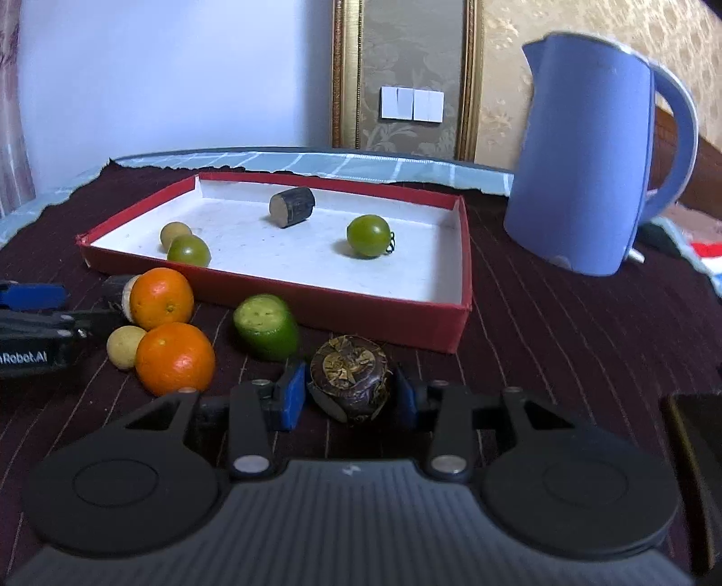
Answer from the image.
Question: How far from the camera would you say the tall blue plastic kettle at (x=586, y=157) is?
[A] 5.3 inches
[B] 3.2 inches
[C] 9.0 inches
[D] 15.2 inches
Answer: C

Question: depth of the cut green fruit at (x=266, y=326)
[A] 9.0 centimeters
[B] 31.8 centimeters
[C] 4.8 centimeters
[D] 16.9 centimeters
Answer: D

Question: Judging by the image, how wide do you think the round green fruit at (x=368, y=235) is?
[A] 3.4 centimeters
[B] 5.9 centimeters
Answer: A

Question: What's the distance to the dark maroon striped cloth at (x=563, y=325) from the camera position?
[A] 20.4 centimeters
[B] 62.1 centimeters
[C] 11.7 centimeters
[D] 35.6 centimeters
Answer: A

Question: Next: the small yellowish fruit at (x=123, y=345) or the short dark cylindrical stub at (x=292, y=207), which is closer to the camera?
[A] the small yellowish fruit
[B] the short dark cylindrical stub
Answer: A

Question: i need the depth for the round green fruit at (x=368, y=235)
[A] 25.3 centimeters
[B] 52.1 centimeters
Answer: A

